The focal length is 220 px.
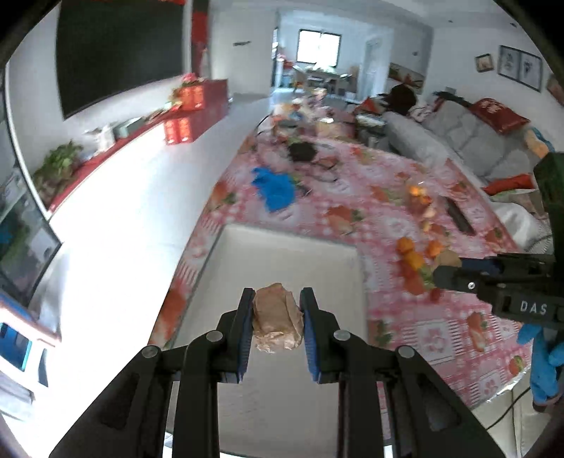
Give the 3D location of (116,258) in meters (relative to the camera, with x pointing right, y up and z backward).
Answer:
(-0.861, -0.099, -0.930)

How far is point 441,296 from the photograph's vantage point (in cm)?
28.8

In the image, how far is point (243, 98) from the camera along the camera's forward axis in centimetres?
370.6

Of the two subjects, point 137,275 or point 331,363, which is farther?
point 137,275

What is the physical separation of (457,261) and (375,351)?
0.462ft

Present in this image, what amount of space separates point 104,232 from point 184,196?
1.939 feet

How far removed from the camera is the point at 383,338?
244 mm

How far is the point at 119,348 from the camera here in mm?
636

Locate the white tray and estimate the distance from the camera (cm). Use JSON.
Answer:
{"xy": [247, 246], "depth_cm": 33.5}

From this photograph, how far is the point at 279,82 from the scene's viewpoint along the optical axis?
177.09 inches

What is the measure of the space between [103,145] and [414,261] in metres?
1.96

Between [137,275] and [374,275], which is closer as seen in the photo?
[374,275]

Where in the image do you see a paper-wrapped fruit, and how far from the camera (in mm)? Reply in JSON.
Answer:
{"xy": [277, 319], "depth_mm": 103}

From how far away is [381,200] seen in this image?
464mm

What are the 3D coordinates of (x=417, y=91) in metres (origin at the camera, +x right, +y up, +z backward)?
(2.376, 2.507, -2.392)

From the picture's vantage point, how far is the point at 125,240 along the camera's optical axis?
1.02 metres

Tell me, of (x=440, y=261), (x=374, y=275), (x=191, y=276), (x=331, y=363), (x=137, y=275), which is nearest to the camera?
(x=331, y=363)

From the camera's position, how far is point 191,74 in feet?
7.19

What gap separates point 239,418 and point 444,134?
9.070 ft
